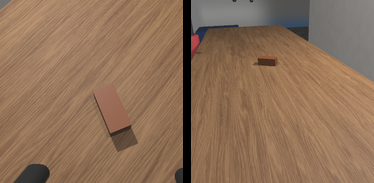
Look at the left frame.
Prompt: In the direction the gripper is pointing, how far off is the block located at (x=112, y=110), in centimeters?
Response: 20.2 centimeters

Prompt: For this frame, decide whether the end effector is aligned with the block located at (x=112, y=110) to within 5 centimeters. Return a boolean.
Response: True

